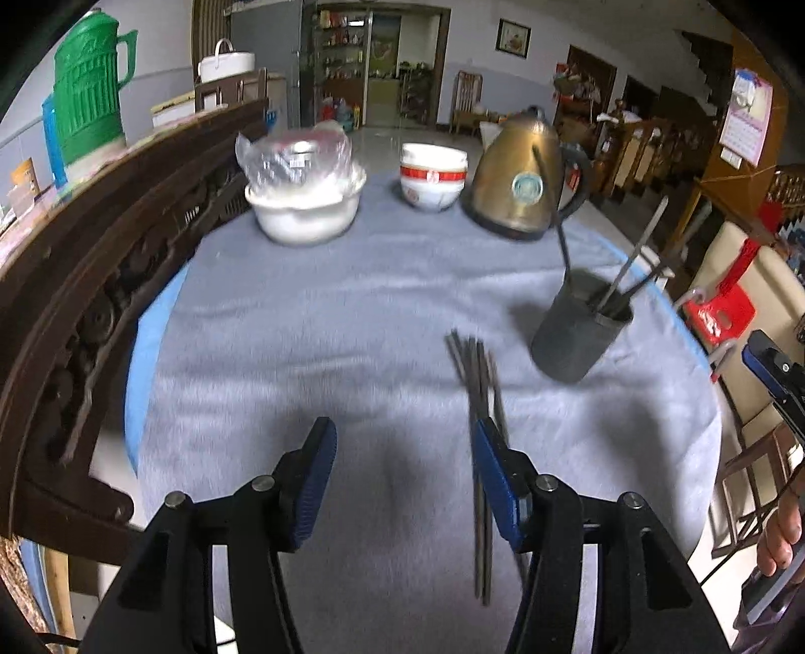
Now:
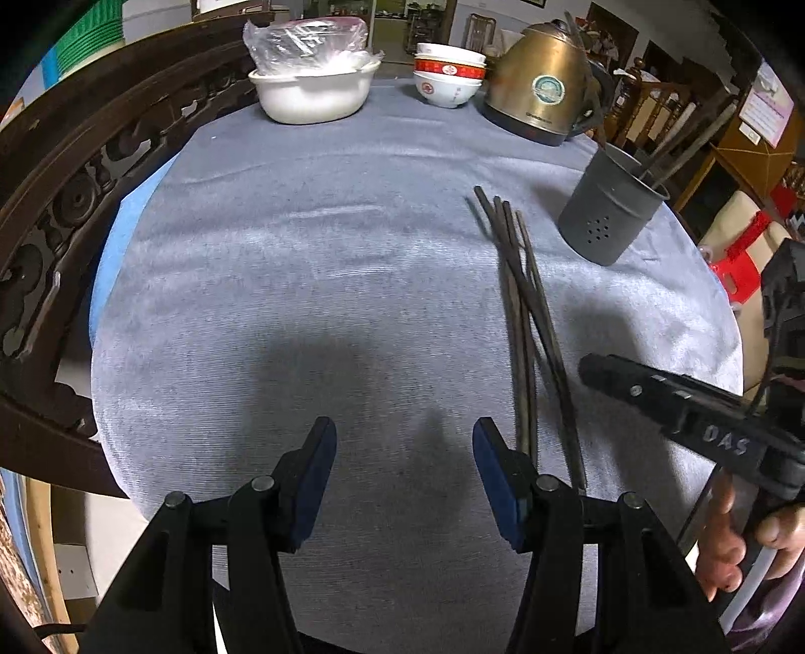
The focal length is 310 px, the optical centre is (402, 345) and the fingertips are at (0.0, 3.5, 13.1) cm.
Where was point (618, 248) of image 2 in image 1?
[585, 367]
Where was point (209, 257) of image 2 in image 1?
[229, 405]
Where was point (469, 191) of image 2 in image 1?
[448, 330]
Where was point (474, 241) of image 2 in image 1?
[449, 389]
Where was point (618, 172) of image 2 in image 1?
[580, 311]
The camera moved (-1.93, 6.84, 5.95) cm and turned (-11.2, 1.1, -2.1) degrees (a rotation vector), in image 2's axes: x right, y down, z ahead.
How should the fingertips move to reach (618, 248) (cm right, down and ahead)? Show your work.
Same point in image 1: (585, 367)
Lens distortion: too large to triangulate
Depth: about 22.7 cm
Right of the camera: about 20.2 cm
Down from the camera: about -9.1 cm
From the fingertips = (right, down, depth) - fingertips = (20.2, -9.1, 22.7) - (0.0, 3.5, 13.1) = (20.2, -12.6, 9.6) cm
Between the fingers? no
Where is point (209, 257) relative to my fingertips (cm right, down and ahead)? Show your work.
Same point in image 1: (229, 405)
Lens distortion: too large to triangulate
Depth: about 19.8 cm
Right of the camera: about -14.8 cm
Down from the camera: about -6.8 cm
From the fingertips = (right, down, depth) - fingertips = (-14.8, -6.8, 19.8) - (0.0, 3.5, 13.1) = (-14.8, -10.3, 6.7) cm
Between the fingers? no
